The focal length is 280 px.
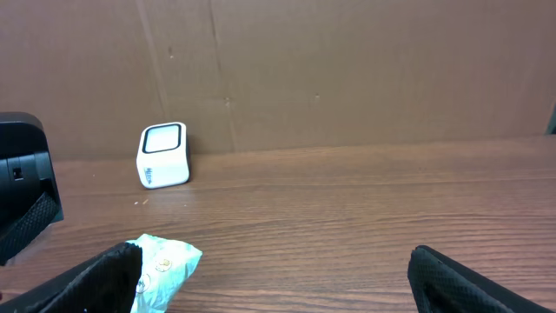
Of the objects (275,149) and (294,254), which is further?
(275,149)

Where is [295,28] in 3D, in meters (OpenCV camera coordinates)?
(0.038, -0.241, 0.532)

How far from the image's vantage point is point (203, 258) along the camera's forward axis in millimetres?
355

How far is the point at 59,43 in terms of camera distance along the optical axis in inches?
23.17

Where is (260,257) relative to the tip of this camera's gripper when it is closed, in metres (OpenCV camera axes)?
(-0.019, 0.091, 0.253)

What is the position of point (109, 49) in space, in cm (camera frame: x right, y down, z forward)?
(-34.5, -22.1, 58.2)

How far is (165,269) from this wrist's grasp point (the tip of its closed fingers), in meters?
0.138

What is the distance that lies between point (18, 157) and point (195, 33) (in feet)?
1.549

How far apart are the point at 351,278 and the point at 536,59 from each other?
0.549 m

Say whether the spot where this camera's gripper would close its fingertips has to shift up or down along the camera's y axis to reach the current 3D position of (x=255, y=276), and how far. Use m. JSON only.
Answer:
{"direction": "down", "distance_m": 0.104}

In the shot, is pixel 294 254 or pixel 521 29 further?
pixel 521 29

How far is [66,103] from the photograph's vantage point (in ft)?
2.125

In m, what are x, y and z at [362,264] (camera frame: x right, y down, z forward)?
(0.100, 0.126, 0.323)

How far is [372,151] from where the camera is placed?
58.4 cm

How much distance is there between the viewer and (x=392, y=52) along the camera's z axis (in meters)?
0.535

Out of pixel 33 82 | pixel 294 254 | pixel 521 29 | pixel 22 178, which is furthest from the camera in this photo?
pixel 33 82

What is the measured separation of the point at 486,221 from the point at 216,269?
35.3 cm

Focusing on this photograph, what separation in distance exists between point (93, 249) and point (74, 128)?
0.415m

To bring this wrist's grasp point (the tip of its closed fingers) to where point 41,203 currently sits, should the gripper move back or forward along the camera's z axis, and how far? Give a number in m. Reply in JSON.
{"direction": "forward", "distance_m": 0.057}

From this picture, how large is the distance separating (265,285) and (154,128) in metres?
0.407

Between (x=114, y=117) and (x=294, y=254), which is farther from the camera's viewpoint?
(x=114, y=117)

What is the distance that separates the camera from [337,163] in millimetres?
554

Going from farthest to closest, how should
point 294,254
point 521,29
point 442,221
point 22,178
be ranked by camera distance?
1. point 521,29
2. point 442,221
3. point 294,254
4. point 22,178

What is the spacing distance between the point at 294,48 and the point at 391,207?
34.2 cm

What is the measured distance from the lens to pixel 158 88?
0.610m

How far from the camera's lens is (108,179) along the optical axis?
0.584 m

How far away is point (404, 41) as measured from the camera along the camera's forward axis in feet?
1.721
